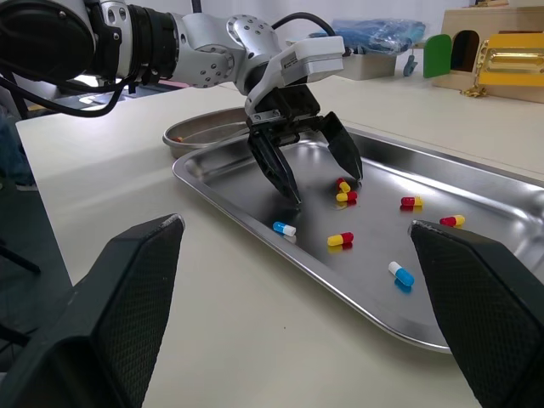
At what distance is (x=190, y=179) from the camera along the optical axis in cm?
29.8

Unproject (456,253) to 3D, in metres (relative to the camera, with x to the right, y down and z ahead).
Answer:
(0.044, 0.012, 0.078)

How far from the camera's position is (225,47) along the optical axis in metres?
0.307

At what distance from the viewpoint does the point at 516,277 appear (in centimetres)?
6.5

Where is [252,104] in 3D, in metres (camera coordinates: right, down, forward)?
(-0.020, -0.094, 0.308)

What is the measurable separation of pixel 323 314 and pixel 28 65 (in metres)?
0.272

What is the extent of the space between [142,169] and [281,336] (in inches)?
10.99

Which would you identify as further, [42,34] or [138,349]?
[42,34]

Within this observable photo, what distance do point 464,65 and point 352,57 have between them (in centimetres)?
21.3

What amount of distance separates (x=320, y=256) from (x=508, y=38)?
0.488m

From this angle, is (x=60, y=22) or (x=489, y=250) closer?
(x=489, y=250)

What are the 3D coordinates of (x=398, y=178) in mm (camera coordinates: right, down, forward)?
(123, -26, 325)

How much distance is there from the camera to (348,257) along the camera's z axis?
23.2cm

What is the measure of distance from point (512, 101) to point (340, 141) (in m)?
0.383

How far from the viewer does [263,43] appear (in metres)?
0.320

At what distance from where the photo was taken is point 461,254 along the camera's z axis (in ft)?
0.250

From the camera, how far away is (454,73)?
0.589 metres

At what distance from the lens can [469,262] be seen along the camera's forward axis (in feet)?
0.240

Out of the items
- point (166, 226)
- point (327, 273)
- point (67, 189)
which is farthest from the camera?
point (67, 189)

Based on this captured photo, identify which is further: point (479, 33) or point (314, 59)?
point (479, 33)

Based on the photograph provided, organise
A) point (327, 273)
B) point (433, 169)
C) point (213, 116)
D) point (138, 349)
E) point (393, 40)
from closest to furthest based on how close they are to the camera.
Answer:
point (138, 349)
point (327, 273)
point (433, 169)
point (213, 116)
point (393, 40)

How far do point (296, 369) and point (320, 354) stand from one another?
15mm

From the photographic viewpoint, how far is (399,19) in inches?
26.20
